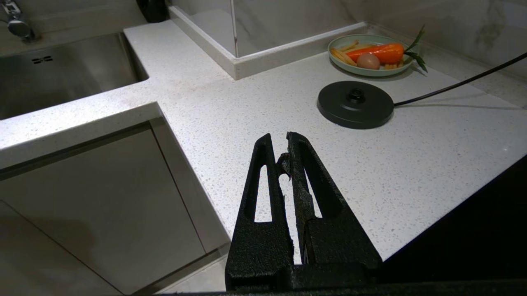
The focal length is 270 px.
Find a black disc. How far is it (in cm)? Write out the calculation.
Position in the image: (355, 104)
Edges: (318, 97), (392, 112)
Apparent size = √((392 - 318)² + (112 - 97)²) = 76 px
True size ≈ 14.0 cm
Depth = focal length × true size / apparent size = 270 × 14.0 / 76 = 49.7 cm
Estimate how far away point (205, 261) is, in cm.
113.4
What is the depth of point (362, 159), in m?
0.427
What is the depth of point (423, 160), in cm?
42.3
